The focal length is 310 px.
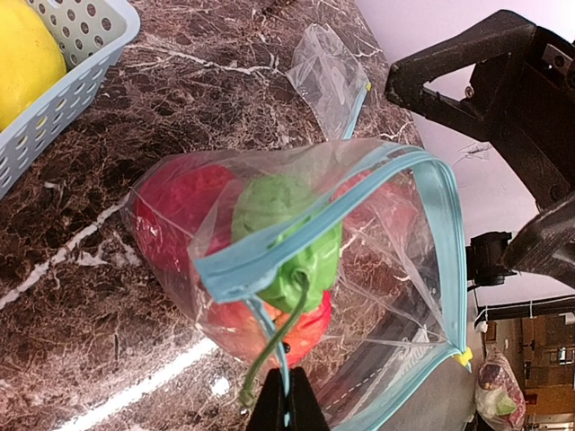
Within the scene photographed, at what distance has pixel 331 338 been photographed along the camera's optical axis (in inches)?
11.70

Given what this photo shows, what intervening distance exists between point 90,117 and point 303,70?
0.237 meters

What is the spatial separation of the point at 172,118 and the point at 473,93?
0.696 feet

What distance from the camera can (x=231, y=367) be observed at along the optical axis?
8.62 inches

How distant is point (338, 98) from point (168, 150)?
0.759ft

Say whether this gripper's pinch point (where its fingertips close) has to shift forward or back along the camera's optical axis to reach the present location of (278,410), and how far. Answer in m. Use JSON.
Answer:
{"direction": "back", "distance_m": 0.025}

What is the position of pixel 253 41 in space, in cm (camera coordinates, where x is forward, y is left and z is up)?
(31.5, 3.0, 20.1)

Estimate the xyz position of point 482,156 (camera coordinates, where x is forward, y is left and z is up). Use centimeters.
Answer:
(59.1, -46.5, 13.7)

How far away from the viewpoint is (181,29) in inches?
9.91

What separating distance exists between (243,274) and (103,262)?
0.140 metres

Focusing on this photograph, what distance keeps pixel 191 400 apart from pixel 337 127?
32.7cm

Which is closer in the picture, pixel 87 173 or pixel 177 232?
pixel 177 232

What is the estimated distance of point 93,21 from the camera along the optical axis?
0.434 ft

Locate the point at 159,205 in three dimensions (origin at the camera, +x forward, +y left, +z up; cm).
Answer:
(15.5, 6.4, 0.6)

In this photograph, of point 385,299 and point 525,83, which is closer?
point 525,83

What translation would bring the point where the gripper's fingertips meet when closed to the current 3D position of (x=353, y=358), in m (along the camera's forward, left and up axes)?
(0.221, -0.080, -0.105)

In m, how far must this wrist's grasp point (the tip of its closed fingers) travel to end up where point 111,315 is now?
0.136

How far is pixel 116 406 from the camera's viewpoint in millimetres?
156

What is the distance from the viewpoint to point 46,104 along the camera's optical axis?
9.8 centimetres

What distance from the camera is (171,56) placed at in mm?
239

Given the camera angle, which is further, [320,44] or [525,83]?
[320,44]

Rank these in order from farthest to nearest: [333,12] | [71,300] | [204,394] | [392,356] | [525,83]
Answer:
[333,12] → [392,356] → [204,394] → [71,300] → [525,83]

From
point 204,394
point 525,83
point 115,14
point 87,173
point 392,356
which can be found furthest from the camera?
point 392,356

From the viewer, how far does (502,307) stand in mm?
634

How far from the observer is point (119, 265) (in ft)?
0.598

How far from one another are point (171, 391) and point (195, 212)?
135 mm

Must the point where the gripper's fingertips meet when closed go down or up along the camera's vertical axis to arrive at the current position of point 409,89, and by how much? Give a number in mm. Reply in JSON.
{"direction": "up", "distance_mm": 101}
